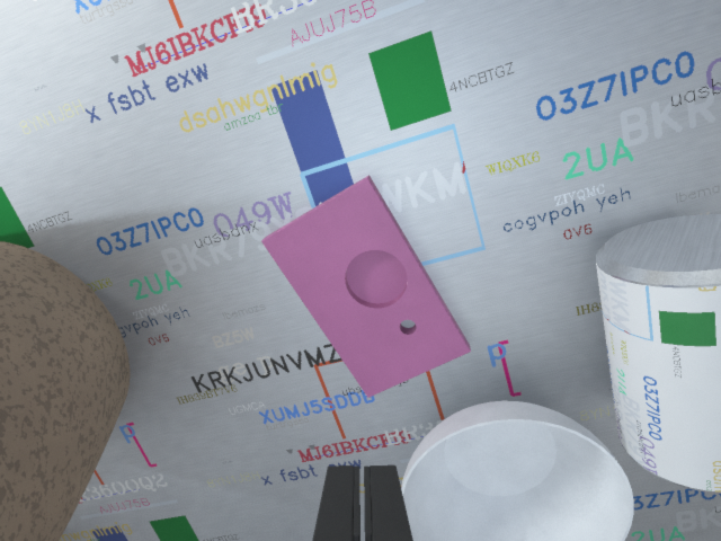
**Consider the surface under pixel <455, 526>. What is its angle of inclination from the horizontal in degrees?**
56°

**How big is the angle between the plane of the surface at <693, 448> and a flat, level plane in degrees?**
28°

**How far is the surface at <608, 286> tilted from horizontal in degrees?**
81°

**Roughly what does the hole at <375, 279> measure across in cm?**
3.4 centimetres

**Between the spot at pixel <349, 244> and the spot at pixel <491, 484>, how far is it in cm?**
18.5 centimetres

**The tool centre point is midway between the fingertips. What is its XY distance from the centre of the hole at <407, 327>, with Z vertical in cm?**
4.9 centimetres

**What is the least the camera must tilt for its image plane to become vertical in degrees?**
68°

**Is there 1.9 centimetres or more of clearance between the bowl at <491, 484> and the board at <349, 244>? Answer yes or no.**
yes

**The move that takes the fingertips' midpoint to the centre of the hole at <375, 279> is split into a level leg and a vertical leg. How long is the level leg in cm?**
2.3 centimetres

